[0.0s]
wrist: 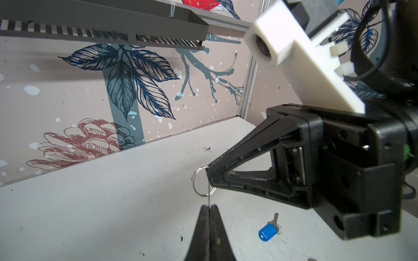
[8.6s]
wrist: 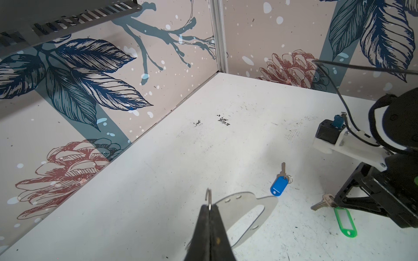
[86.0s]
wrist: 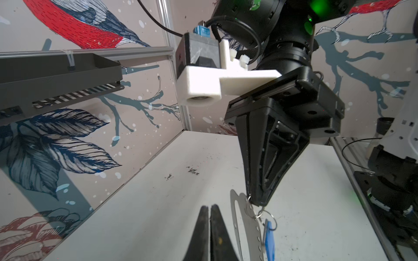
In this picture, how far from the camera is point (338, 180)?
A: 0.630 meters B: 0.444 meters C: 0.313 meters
B
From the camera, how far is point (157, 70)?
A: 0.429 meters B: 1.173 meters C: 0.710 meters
C
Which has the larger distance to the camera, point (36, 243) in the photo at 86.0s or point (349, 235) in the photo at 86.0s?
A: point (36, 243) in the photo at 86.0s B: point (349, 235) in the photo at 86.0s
A
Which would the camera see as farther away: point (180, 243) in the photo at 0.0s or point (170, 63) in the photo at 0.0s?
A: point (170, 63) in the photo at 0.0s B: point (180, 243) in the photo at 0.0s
A
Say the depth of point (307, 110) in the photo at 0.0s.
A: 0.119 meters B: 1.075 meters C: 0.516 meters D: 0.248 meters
A
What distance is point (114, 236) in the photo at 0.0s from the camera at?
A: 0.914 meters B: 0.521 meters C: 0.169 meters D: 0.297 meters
D
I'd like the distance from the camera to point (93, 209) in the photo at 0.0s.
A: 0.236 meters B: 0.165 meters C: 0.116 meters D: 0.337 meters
D
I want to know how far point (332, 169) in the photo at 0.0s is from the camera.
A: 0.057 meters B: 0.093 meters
B
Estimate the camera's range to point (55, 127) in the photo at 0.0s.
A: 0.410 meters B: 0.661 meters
A
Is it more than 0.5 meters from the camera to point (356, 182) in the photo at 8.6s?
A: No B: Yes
A
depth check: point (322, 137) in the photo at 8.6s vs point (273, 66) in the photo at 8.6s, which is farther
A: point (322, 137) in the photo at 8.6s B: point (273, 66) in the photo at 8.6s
B
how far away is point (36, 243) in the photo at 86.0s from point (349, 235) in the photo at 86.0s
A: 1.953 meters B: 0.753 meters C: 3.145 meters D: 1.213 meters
B
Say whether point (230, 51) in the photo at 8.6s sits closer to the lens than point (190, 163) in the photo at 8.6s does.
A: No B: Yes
A
